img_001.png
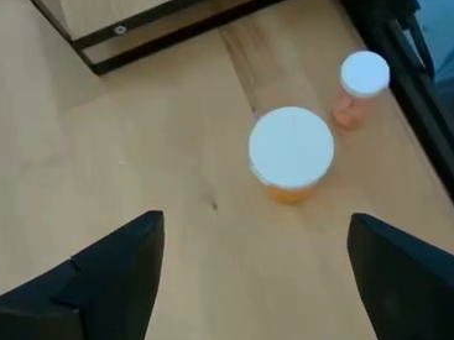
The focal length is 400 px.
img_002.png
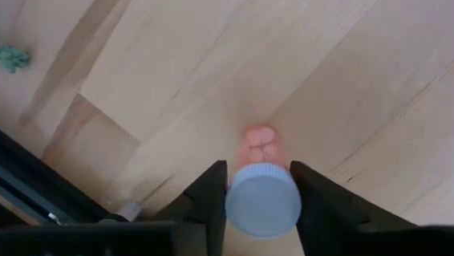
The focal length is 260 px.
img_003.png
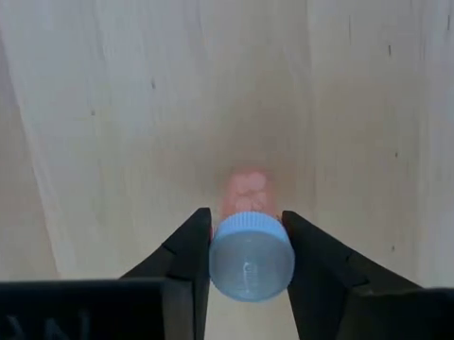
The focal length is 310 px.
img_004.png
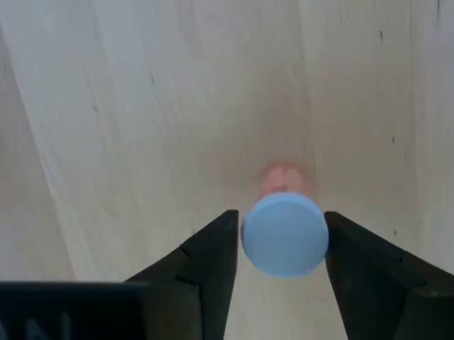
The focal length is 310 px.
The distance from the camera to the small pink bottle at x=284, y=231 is 9.0 cm.
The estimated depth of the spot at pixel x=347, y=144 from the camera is 14.0 cm.
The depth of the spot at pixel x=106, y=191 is 16.5 cm.
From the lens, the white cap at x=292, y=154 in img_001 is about 21.1 cm away.
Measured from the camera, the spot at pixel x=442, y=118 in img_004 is 13.0 cm away.
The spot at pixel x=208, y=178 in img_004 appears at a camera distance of 15.5 cm.
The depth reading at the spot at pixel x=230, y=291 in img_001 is 26.2 cm.
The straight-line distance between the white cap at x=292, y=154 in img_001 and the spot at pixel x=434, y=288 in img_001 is 14.3 cm.
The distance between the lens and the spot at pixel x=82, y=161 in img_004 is 16.4 cm.
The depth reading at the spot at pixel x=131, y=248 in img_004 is 17.1 cm.
